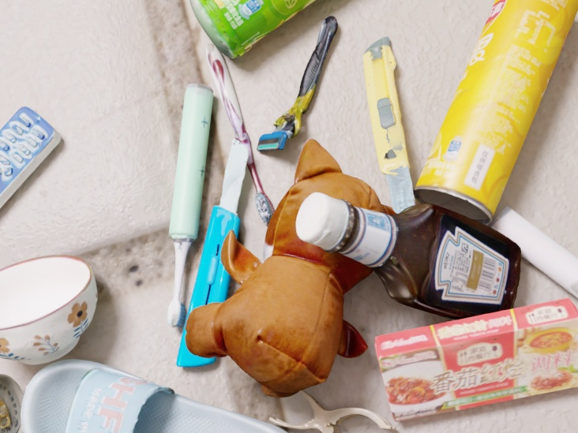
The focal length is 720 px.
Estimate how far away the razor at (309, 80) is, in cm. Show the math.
Edges: (336, 18), (263, 152)
True size parallel to the image plane ≈ 13.8 cm
Size in pixels = √((336 − 263)² + (152 − 18)²) = 153 px
Distance = focal length × true size ÷ size in pixels = 720 × 13.8 ÷ 153 = 64.9 cm
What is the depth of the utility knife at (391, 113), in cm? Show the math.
Edges: (375, 41), (399, 211)
True size parallel to the image plane ≈ 14.7 cm
Size in pixels = √((399 − 375)² + (211 − 41)²) = 172 px
Distance = focal length × true size ÷ size in pixels = 720 × 14.7 ÷ 172 = 61.5 cm
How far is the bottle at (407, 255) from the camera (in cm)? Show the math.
Edges: (296, 217), (517, 285)
True size parallel to the image plane ≈ 17.4 cm
Size in pixels = √((517 − 296)² + (285 − 217)²) = 231 px
Distance = focal length × true size ÷ size in pixels = 720 × 17.4 ÷ 231 = 54.2 cm
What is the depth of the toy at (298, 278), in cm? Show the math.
Edges: (318, 142), (199, 356)
True size parallel to the image plane ≈ 19.6 cm
Size in pixels = √((318 − 199)² + (356 − 142)²) = 245 px
Distance = focal length × true size ÷ size in pixels = 720 × 19.6 ÷ 245 = 57.6 cm
